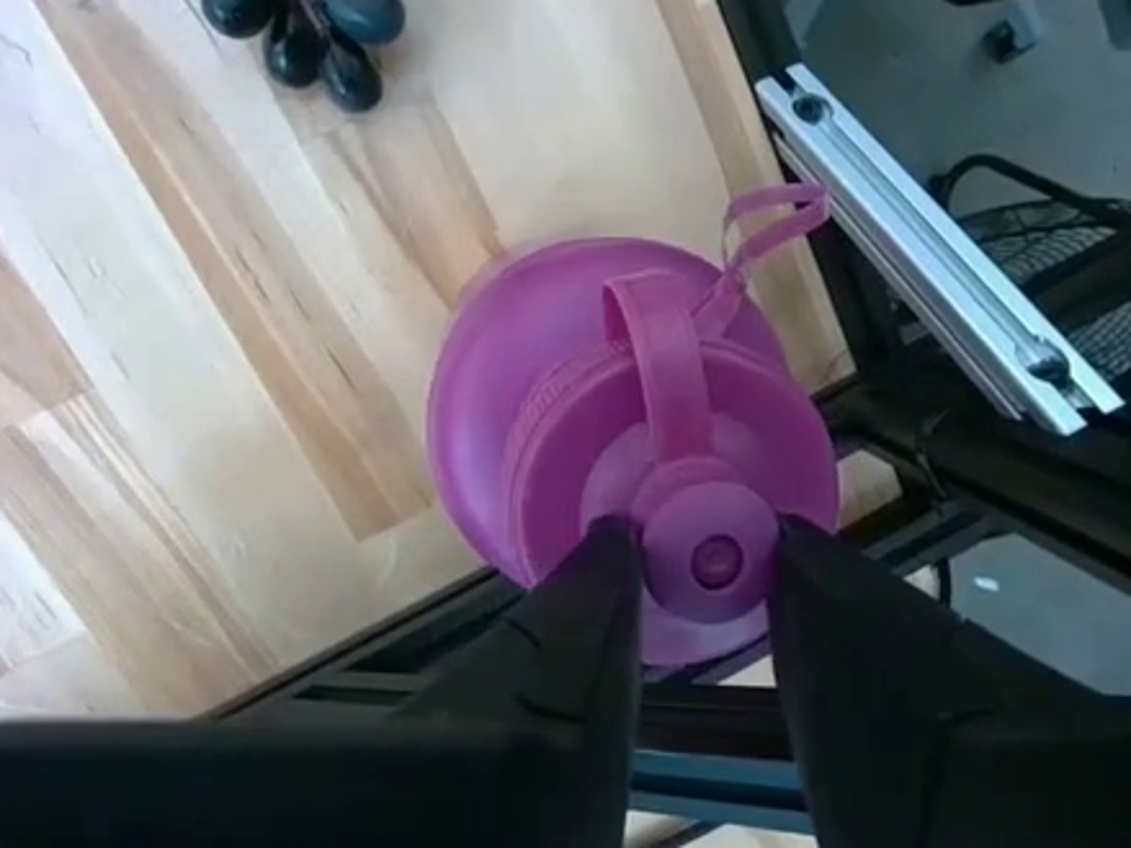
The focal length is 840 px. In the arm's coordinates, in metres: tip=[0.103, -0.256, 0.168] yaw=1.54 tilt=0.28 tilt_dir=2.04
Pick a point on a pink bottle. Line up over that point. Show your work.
Pink bottle: pixel (629, 444)
Going straight down, the gripper lands at: (707, 545)
Gap right in the picture ~ -0.008 m
Gap up in the picture ~ 0.013 m
Picture right, in the arm's axes = (cos(yaw), sin(yaw)) = (cos(1.54), sin(1.54)) = (0.031, 1.000)
Picture up, in the arm's axes = (-sin(yaw), cos(yaw)) = (-1.000, 0.031)
Move = gap right * picture right + gap up * picture up = -0.008 * (0.031, 1.000) + 0.013 * (-1.000, 0.031) = (-0.013, -0.008) m
New position = tip + move = (0.103, -0.256) + (-0.013, -0.008) = (0.090, -0.264) m
Distance to move = sqrt((-0.013)**2 + (-0.008)**2) = 0.015 m
Already lined up (within 0.02 m)? 0.015 < 0.02, so yes
